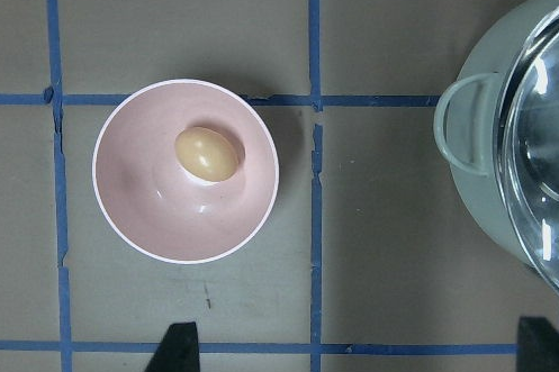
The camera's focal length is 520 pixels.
[request] Which side of centre, right or left, is the only one the pink bowl at pixel column 177, row 218 is present in?
[reply] left
[request] Taking x to grow rightward, would the offset dx = x_centre - x_object for the pink bowl at pixel column 177, row 218 be positive or negative?
[reply] positive
